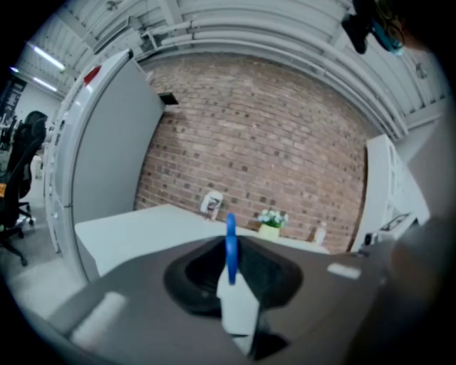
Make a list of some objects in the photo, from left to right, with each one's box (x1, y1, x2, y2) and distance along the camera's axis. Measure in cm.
- white flowers: [258, 210, 289, 228], 59.3 cm
- yellow-green flower pot: [259, 224, 280, 240], 60.2 cm
- white bottle: [313, 222, 327, 245], 59.9 cm

